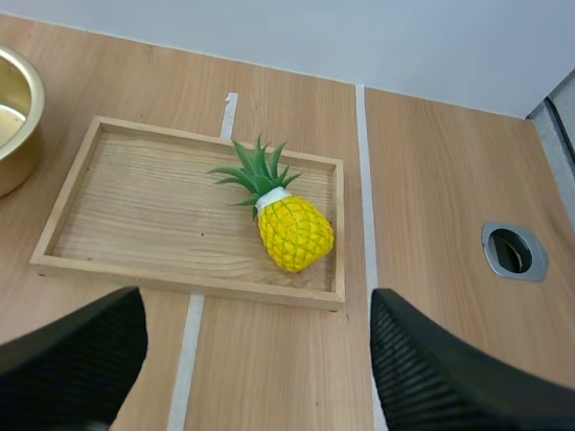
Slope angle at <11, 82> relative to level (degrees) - 83 deg
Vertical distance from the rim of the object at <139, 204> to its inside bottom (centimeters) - 1.5 cm
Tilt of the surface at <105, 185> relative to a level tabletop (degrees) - 0 deg
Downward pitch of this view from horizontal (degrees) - 59 deg
